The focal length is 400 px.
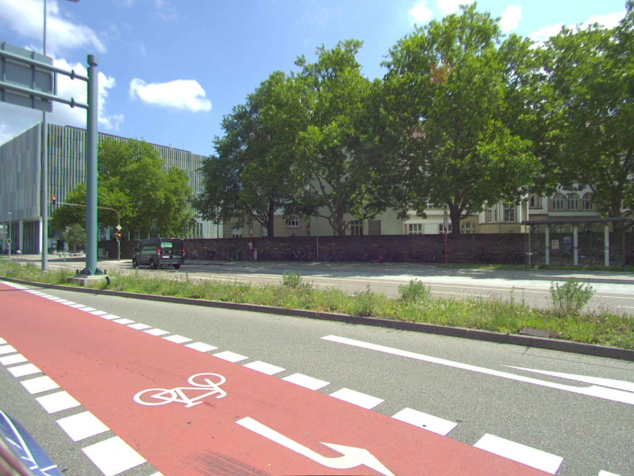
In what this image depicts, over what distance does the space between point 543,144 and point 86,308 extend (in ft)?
83.8

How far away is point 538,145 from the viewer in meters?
25.9

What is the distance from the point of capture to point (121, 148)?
5332cm

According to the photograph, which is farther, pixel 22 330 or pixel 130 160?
pixel 130 160

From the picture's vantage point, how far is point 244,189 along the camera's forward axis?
31.0 meters

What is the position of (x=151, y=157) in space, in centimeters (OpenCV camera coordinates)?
(-2277, -1074, 5525)

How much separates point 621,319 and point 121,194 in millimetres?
54849

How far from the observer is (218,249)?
42.1 meters

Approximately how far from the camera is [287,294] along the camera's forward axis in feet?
27.0

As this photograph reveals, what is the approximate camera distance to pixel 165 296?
10.3 meters

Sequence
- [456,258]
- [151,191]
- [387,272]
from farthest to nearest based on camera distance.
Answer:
[151,191] > [456,258] > [387,272]

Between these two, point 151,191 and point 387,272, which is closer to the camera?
point 387,272

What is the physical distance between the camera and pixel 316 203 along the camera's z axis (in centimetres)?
3629

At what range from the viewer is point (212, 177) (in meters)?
35.3

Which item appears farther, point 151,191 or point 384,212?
point 151,191

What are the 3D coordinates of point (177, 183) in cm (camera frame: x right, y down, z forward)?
(-1961, -748, 5630)

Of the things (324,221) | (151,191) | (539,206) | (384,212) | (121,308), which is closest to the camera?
(121,308)

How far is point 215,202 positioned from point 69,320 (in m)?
31.1

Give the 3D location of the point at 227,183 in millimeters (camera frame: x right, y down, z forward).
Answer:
(-7717, -4536, 34482)

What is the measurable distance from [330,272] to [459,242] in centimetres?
1093

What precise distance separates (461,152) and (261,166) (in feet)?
52.3

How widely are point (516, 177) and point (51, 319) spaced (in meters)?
24.2

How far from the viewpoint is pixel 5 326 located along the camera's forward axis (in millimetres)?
7428
